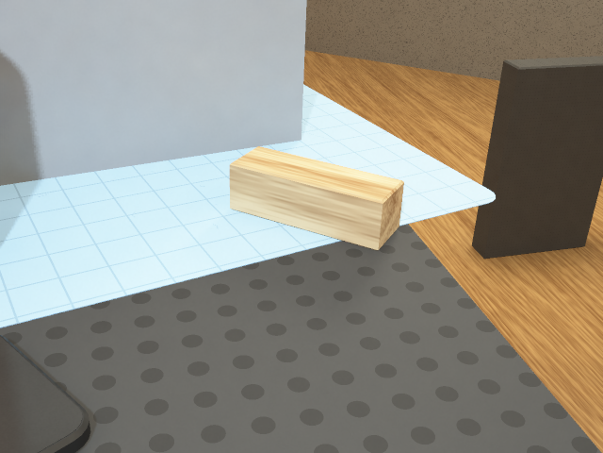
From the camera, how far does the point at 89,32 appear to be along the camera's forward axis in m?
0.390

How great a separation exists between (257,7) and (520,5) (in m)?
3.188

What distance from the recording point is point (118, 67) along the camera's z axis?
1.329ft

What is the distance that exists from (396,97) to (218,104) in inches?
111.94

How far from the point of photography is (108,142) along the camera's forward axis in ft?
1.385

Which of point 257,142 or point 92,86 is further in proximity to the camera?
point 257,142

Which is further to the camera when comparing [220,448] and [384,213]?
[384,213]

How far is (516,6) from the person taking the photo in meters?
3.314

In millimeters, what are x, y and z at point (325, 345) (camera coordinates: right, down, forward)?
(10, 48, 288)

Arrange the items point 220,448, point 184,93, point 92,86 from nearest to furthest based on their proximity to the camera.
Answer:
point 220,448
point 92,86
point 184,93

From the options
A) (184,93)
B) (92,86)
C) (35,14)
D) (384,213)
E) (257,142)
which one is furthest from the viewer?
(257,142)

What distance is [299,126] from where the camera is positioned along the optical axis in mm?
477

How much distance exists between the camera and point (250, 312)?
30.6 centimetres

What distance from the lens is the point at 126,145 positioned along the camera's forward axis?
0.428m

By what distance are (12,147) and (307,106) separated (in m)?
0.226

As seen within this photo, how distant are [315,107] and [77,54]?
0.202 metres

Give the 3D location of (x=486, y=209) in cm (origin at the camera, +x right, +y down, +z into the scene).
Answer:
(50.0, -4.7, 192.9)

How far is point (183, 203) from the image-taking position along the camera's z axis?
394 millimetres

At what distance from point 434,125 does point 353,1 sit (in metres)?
1.080

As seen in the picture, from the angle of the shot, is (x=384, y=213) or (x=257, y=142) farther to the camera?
(x=257, y=142)

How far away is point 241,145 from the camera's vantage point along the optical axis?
464 mm

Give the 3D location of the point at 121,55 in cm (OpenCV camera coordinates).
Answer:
(-10.2, -9.7, 40.3)

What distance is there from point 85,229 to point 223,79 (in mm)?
133
